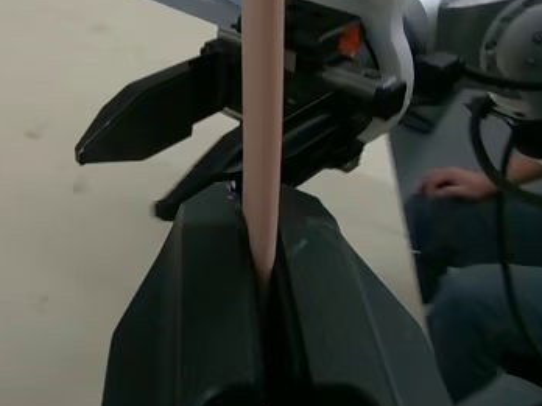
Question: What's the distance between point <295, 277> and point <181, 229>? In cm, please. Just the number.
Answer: 1.5

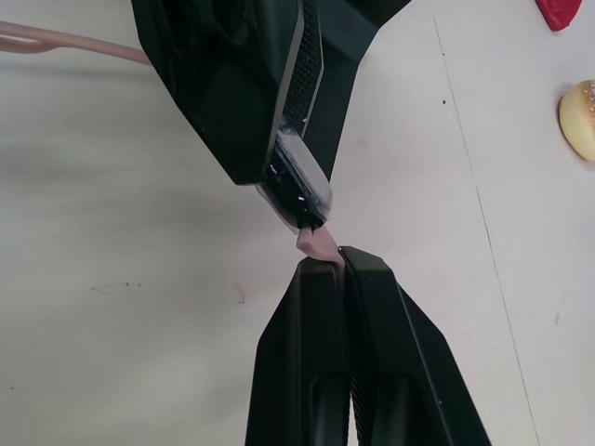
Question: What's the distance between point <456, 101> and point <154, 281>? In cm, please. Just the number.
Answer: 23.8

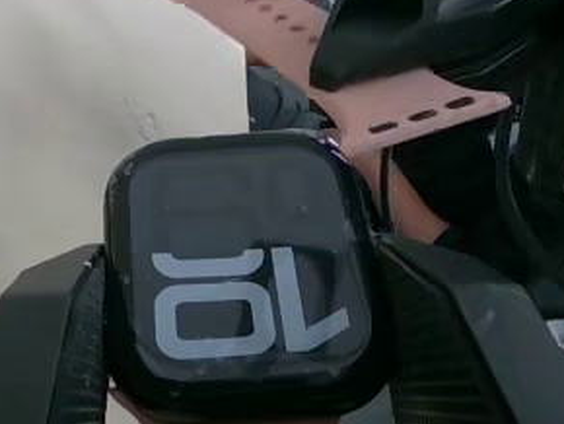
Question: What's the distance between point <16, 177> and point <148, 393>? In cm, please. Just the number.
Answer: 13.6

